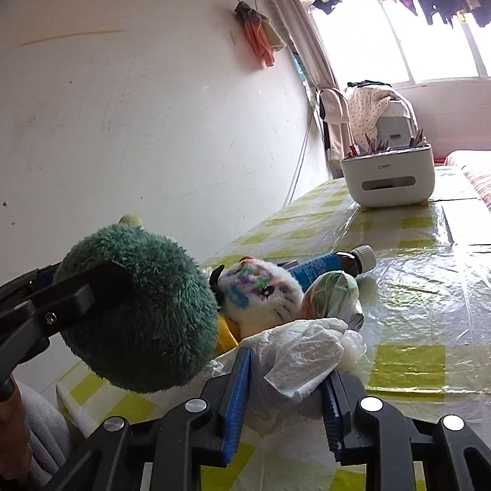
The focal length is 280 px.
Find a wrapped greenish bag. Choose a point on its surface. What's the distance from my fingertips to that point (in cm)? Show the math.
Where the fingertips would meet: at (285, 360), depth ~ 12.9 cm
Wrapped greenish bag: at (330, 297), depth ~ 20.8 cm
Forward = object depth - fingertip depth = 20.8 - 12.9 = 7.9 cm
Right of the fingertips ~ 3.5 cm
Down from the fingertips ~ -2.6 cm
Straight-line distance = sqrt(forward**2 + right**2 + down**2) = sqrt(7.9**2 + 3.5**2 + (-2.6)**2) = 9.0 cm
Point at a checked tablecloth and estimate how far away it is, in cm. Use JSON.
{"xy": [408, 360], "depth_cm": 18.9}
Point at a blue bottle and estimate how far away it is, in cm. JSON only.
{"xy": [327, 261], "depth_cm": 29.4}
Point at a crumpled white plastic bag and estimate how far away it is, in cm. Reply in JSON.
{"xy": [305, 351], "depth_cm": 9.7}
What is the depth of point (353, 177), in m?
0.53
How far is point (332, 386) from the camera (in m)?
0.09
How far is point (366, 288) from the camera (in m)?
0.30
